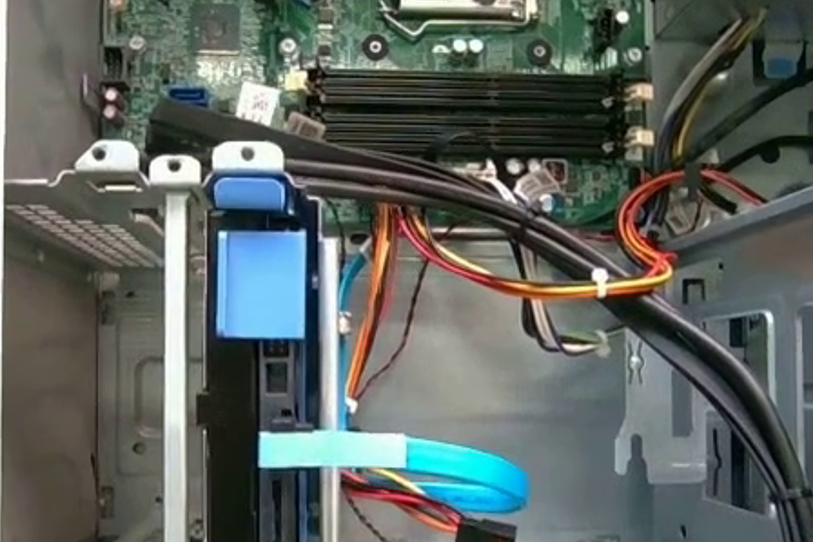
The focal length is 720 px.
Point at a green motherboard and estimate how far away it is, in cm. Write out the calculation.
Position in the image: (184, 24)
Opposite edges: (104, 29), (645, 29)
Apparent size = 645 − 104 = 541 px
True size ≈ 24.5 cm
Depth = focal length × true size ÷ apparent size = 720 × 24.5 ÷ 541 = 32.6 cm
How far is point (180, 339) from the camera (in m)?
0.176
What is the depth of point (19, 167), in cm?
22.7
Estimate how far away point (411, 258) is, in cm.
33.3
